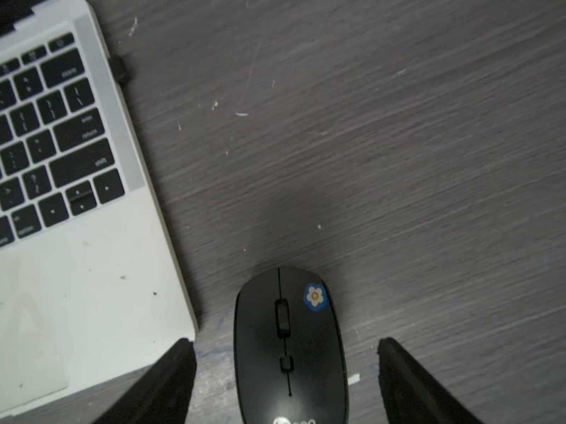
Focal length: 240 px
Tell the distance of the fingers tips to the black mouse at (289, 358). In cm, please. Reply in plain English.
Distance from the claw tips to the black mouse at (289, 358) is estimated at 1.3 centimetres.
